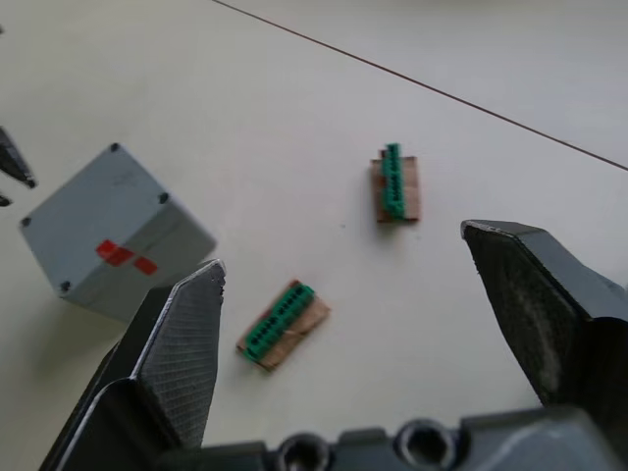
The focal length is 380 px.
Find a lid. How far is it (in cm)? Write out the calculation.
Location: (93, 201)
Opposite edges: (39, 262), (144, 169)
Apparent size = √((144 - 39)² + (262 - 169)²) = 140 px
Actual size ≈ 6.9 cm
Distance from the camera = focal length · actual size / apparent size = 380 · 6.9 / 140 = 18.7 cm
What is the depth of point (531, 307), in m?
0.07
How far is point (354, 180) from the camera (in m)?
0.24
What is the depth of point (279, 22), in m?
0.33
